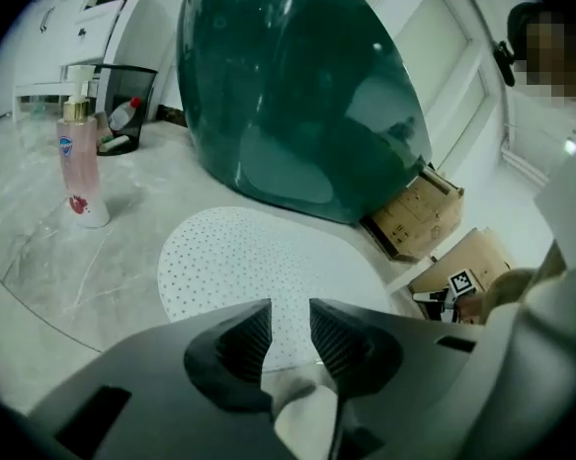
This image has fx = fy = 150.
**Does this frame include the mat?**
yes

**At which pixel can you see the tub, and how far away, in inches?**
[290, 90], 9.0 inches

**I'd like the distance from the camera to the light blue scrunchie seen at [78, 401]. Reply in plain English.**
I'd need a view that shows the light blue scrunchie, and this one doesn't.

